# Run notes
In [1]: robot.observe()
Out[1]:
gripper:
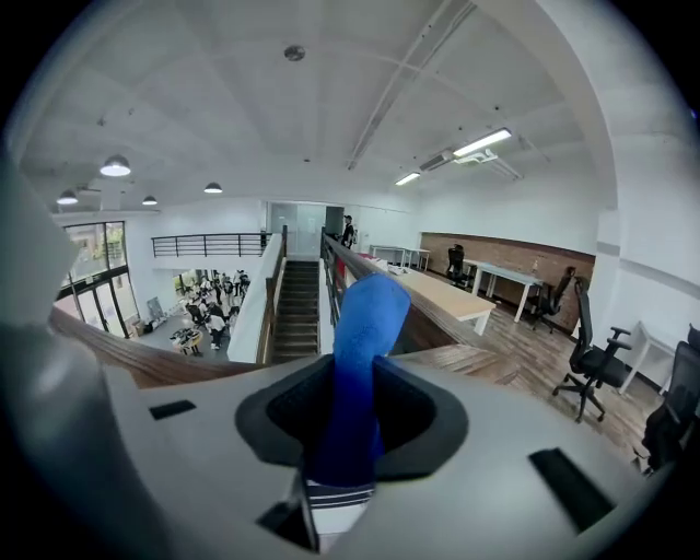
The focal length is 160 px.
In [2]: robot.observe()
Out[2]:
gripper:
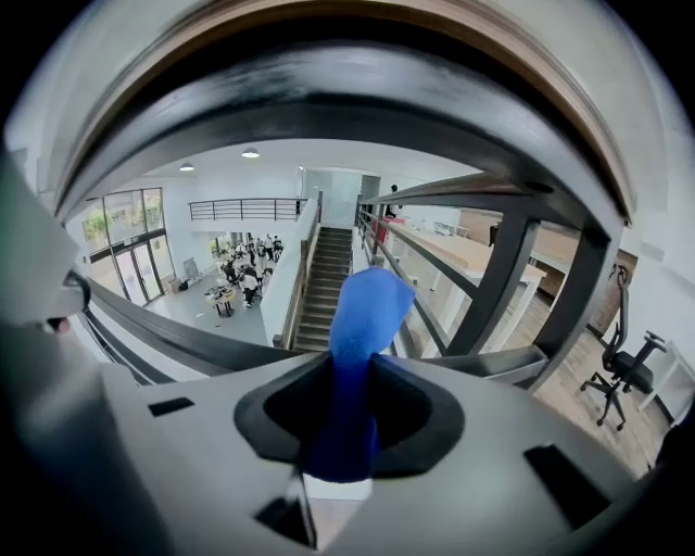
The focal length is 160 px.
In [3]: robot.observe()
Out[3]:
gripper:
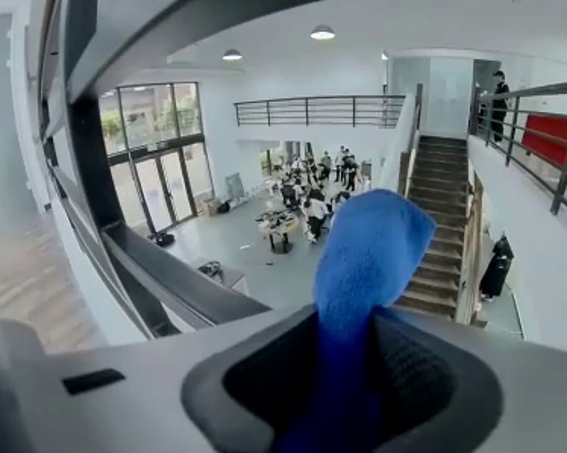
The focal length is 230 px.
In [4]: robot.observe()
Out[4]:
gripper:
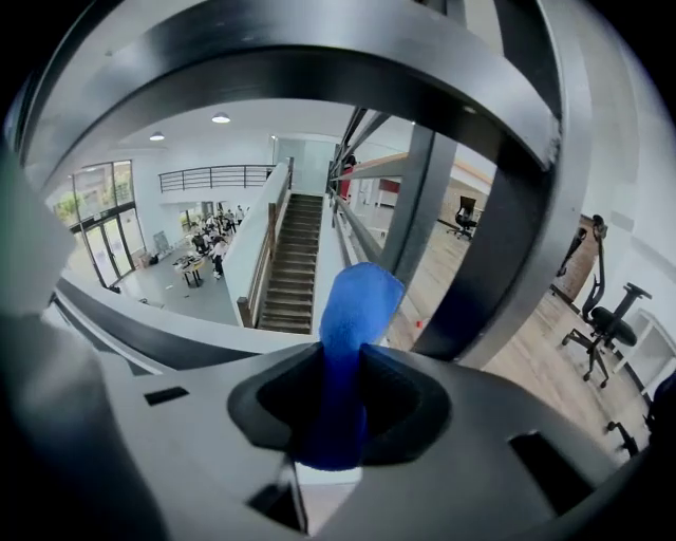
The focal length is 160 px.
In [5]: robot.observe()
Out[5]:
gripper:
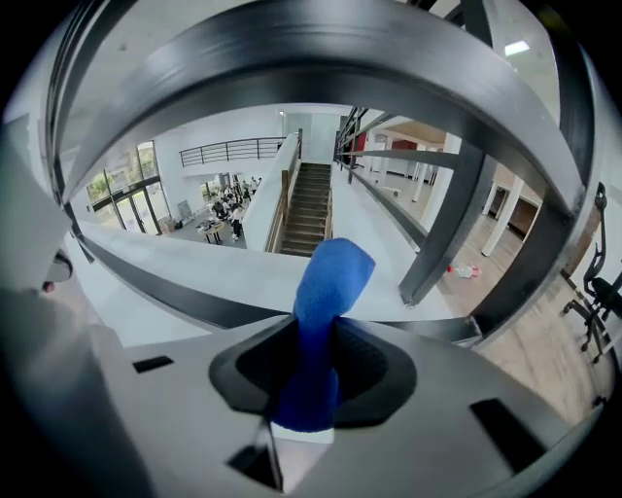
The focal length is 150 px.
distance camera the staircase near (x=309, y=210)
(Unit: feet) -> 14.6ft
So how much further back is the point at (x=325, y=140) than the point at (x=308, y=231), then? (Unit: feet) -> 6.4ft
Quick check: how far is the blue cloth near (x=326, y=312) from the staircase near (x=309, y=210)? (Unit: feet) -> 14.7ft
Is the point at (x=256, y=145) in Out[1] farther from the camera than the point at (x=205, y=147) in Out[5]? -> no
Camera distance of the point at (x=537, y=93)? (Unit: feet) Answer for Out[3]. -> 3.2ft
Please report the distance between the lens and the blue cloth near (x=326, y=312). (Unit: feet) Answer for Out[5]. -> 0.3ft
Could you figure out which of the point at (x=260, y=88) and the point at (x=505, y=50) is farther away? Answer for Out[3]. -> the point at (x=260, y=88)
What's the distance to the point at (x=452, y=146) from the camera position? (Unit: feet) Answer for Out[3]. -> 13.3ft
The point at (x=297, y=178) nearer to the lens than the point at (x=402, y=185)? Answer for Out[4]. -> no
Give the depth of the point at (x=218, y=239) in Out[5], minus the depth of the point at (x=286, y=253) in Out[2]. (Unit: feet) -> 5.7ft
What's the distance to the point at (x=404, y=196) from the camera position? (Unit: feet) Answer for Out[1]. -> 19.2ft
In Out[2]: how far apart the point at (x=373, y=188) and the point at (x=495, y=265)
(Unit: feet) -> 25.5ft
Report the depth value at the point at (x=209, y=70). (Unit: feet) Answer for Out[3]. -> 21.6ft
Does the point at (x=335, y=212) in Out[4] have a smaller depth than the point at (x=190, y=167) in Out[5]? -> yes
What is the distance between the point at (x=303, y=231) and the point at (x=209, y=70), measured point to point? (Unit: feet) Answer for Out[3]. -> 19.8ft
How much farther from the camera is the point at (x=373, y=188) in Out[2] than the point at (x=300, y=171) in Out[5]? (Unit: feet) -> 6.2ft
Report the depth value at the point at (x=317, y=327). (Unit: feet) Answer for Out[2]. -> 13.1ft
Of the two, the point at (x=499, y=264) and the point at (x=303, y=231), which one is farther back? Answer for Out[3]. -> the point at (x=303, y=231)
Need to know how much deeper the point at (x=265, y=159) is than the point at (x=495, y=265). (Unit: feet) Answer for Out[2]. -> 15.3ft
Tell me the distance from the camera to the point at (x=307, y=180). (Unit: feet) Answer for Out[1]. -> 17.1ft
